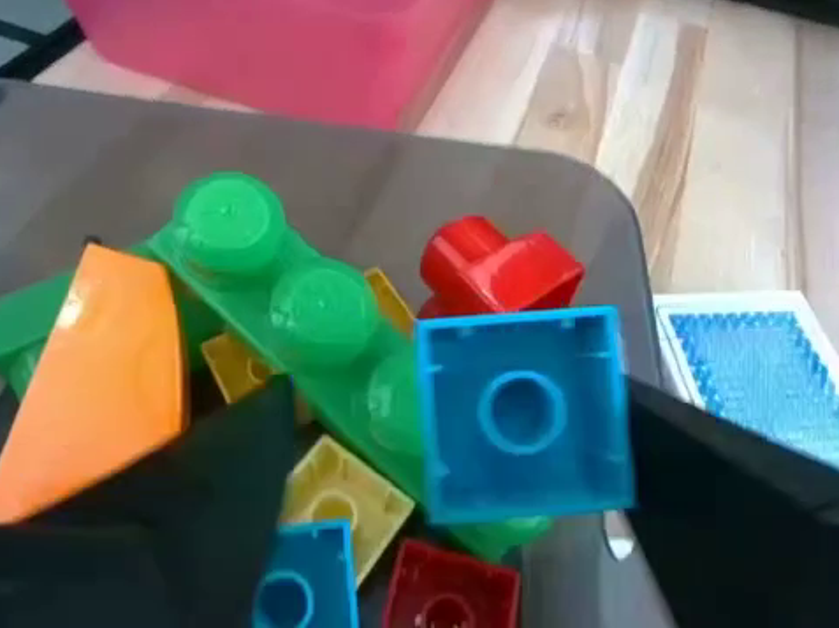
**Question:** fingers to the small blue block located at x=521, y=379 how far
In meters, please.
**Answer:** 0.017

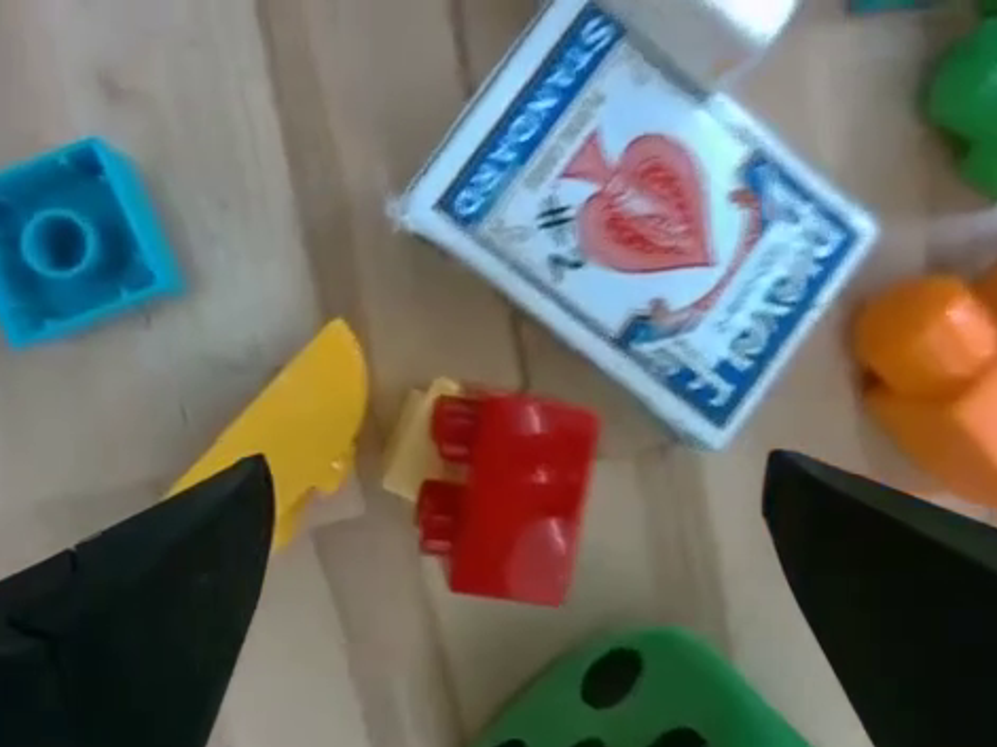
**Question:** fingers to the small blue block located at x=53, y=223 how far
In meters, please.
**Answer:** 0.114

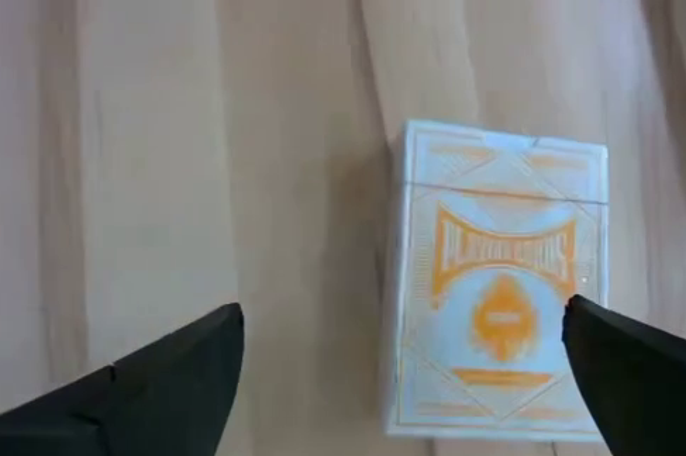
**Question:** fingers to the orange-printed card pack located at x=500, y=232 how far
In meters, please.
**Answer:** 0.050

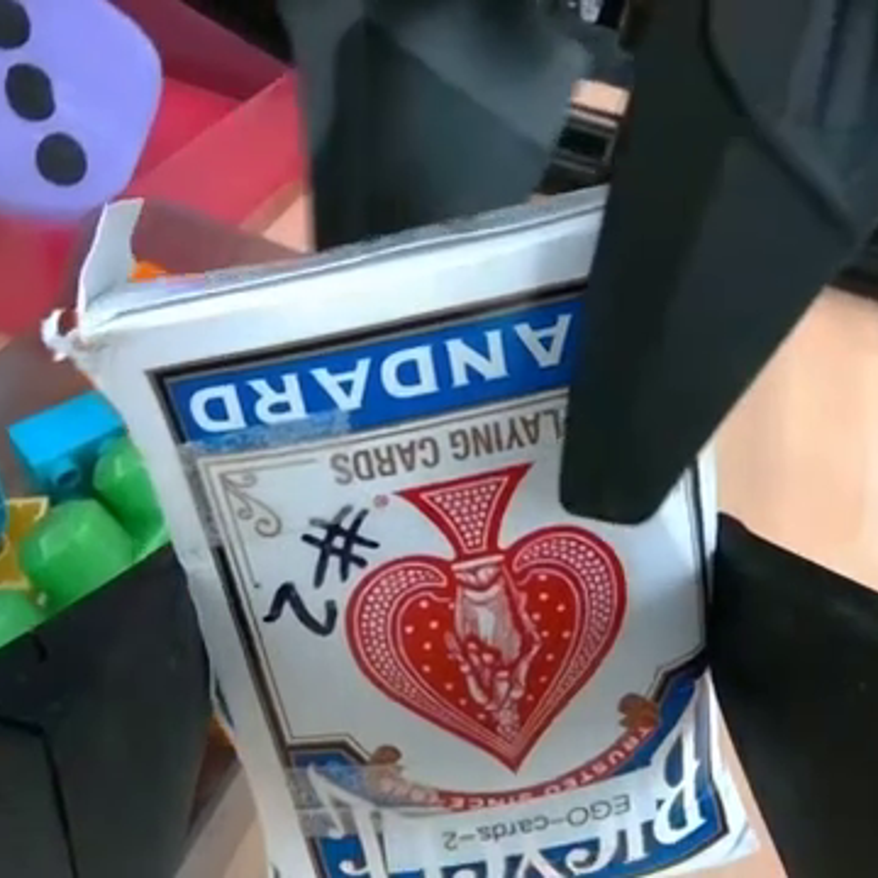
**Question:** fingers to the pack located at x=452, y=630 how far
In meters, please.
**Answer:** 0.018

